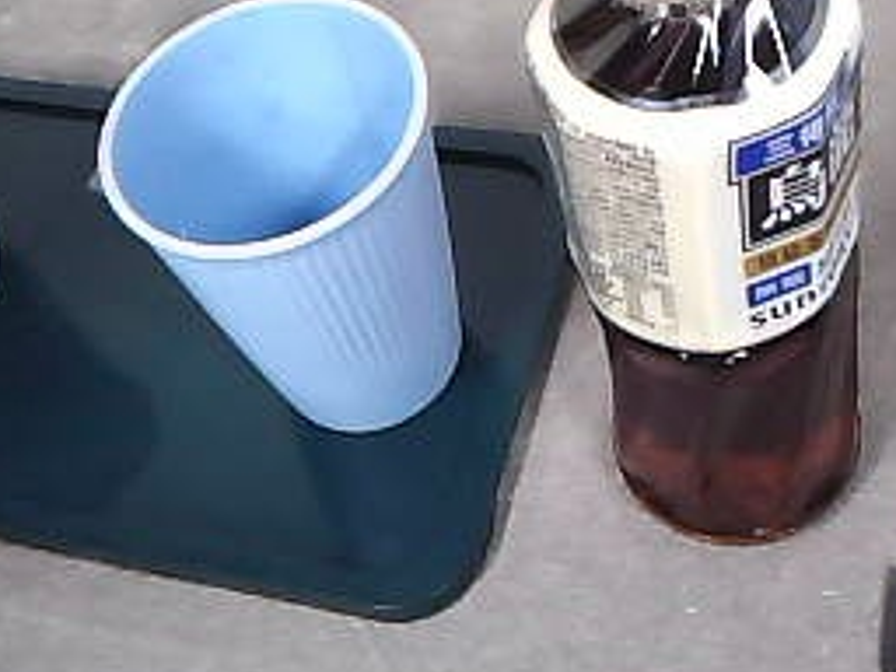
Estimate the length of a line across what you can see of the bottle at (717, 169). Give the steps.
True size: about 5.7 cm
Edges: (558, 169), (855, 169)
Size in the image = 855 - 558 = 297 px
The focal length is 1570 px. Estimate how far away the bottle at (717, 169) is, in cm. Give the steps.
Depth = focal length * true size / size in the image = 1570 * 5.7 / 297 = 30.1 cm
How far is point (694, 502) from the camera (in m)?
0.397
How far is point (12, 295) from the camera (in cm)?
50.3
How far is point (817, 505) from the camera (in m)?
0.404
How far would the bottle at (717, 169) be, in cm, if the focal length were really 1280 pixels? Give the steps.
Depth = focal length * true size / size in the image = 1280 * 5.7 / 297 = 24.6 cm
